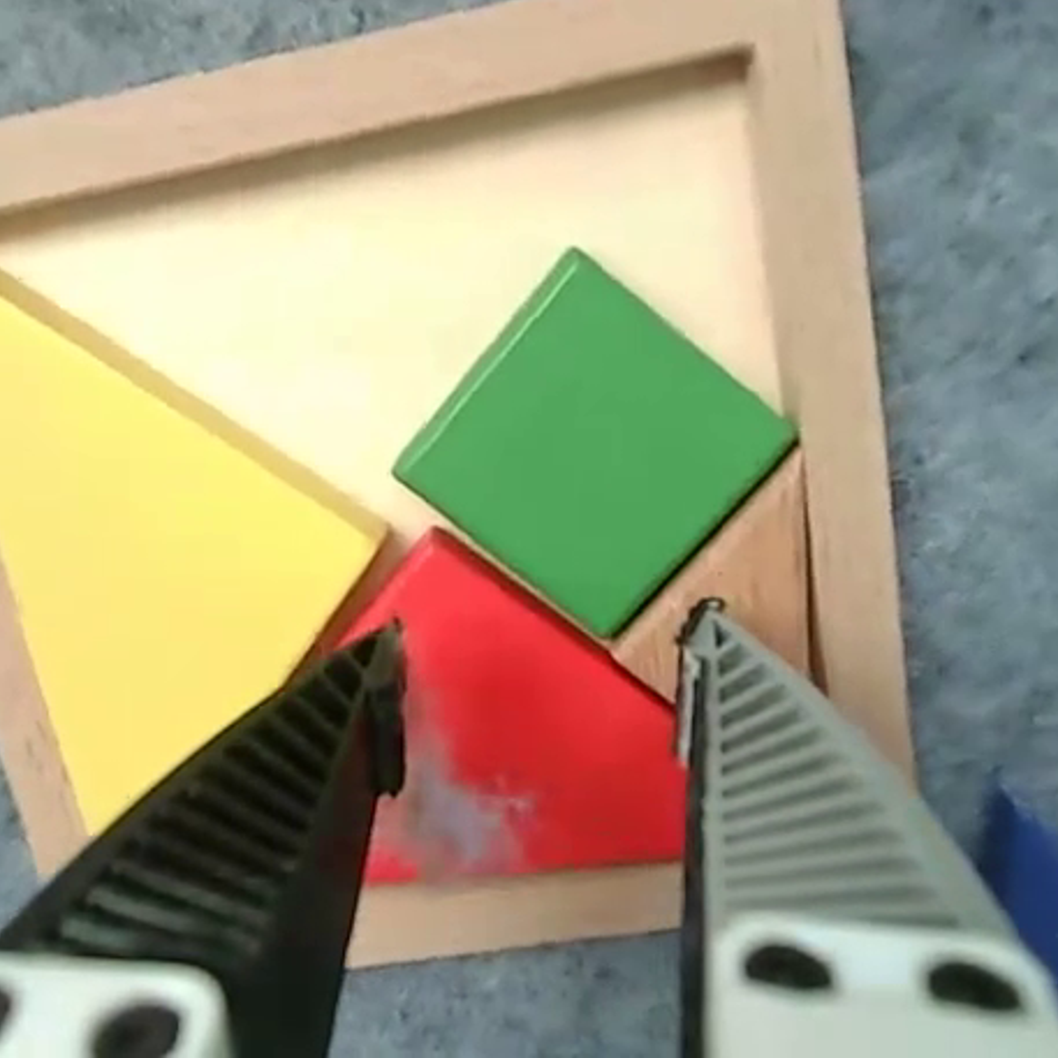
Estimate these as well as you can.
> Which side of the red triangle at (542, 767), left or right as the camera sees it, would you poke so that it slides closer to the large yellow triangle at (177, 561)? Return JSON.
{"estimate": "right"}
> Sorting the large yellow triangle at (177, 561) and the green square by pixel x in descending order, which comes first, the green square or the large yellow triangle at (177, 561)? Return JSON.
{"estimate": "the green square"}
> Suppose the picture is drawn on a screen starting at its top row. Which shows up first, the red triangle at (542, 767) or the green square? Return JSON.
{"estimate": "the green square"}
